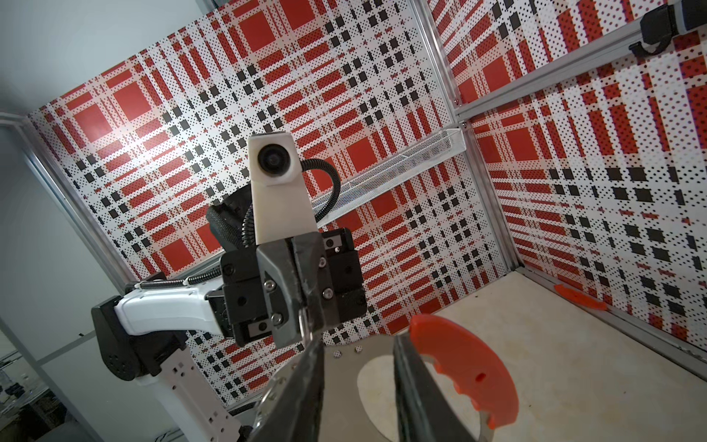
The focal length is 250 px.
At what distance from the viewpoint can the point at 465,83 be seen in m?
0.63

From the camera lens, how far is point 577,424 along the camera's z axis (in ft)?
1.21

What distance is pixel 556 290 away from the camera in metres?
0.61

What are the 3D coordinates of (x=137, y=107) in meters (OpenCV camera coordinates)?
(-0.572, -0.266, 0.643)

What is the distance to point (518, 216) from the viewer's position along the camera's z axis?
2.229 feet

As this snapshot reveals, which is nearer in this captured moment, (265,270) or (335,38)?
(265,270)

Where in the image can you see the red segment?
[467,375]

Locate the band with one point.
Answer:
[355,402]

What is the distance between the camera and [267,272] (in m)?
0.16

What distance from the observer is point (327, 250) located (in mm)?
207

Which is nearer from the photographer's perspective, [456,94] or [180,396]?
[180,396]

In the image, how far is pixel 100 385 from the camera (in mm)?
786

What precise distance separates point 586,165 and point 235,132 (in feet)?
2.56

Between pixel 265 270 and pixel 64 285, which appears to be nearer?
pixel 265 270

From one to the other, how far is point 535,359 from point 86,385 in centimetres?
126.7

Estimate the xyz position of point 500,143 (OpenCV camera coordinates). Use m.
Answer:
(0.354, -0.169, 0.611)

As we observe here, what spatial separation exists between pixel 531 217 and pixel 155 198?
100.7 centimetres

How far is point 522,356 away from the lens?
49.7cm

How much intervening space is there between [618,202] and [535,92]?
0.743ft
